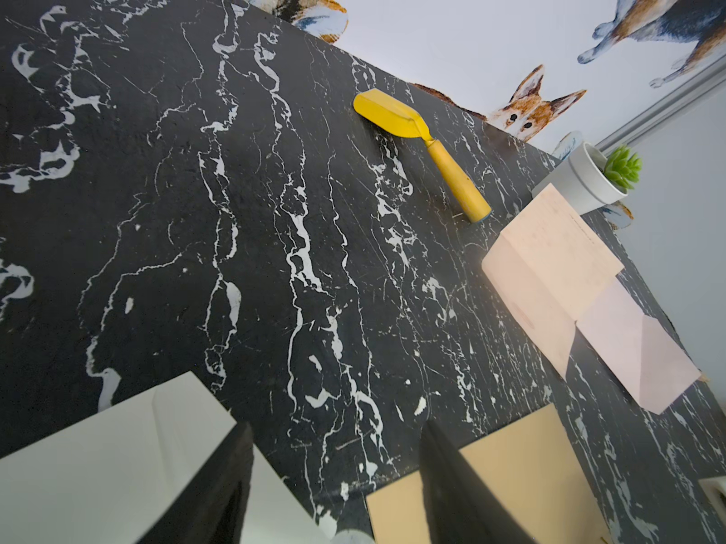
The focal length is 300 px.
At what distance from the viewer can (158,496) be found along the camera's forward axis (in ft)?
0.405

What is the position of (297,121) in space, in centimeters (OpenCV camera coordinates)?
(-6.4, -13.5, 28.5)

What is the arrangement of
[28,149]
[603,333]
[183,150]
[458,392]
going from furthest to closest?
[603,333]
[458,392]
[183,150]
[28,149]

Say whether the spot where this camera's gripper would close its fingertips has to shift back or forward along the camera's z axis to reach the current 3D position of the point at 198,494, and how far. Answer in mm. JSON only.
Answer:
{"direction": "back", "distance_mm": 32}

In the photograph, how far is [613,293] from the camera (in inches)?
19.97

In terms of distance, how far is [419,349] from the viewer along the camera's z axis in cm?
24.8

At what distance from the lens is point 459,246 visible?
1.120 ft

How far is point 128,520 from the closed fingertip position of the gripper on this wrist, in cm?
9.7

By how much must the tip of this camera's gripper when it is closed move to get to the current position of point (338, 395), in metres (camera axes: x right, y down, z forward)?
(-0.009, 0.025, 0.098)

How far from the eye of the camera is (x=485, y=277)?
341mm

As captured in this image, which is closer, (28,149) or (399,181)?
(28,149)

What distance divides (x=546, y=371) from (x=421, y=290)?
0.532 feet

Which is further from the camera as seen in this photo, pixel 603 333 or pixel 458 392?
pixel 603 333

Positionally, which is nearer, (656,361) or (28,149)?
(28,149)

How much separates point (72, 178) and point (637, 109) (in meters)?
0.901

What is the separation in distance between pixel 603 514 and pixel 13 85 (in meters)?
0.521

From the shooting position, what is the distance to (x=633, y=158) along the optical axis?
0.436 metres

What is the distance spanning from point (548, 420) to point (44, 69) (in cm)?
46.1

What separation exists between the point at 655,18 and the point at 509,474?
2.137 ft

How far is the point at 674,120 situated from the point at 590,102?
0.170m

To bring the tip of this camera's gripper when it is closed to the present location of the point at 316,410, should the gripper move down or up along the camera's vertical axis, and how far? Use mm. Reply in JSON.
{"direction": "down", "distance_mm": 29}

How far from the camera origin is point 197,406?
14.4 centimetres

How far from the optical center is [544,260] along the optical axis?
408 millimetres

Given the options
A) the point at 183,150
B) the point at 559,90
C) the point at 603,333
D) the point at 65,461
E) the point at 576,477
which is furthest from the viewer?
the point at 559,90

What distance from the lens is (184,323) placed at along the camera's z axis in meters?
0.162

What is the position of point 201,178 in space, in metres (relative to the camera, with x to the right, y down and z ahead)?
(-0.114, -0.062, 0.204)

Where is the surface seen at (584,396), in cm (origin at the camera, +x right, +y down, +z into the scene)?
(23.0, 12.2, 34.4)
